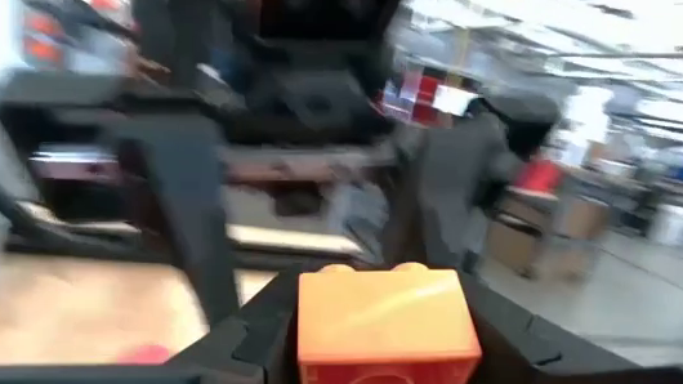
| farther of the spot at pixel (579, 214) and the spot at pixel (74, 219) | The spot at pixel (579, 214). |
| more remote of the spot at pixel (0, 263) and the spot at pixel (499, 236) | The spot at pixel (499, 236). |
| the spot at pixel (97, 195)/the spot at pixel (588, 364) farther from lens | The spot at pixel (97, 195). |
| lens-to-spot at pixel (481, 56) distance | 456 cm. |
